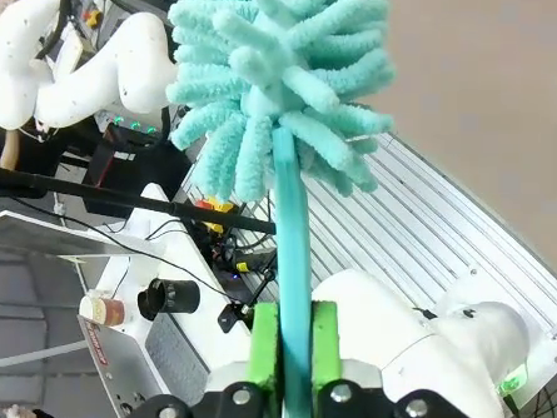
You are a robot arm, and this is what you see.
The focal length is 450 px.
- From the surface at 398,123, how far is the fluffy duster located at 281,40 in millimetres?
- 632 millimeters
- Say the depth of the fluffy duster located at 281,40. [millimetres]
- 121 millimeters
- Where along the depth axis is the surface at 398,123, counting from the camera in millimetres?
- 715 millimeters
